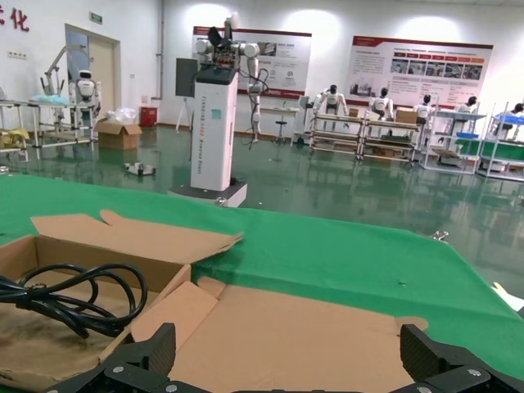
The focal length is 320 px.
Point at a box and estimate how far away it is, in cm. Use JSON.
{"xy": [117, 137], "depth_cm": 514.1}
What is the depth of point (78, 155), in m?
4.446
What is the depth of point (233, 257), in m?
0.564
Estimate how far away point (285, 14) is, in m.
6.344
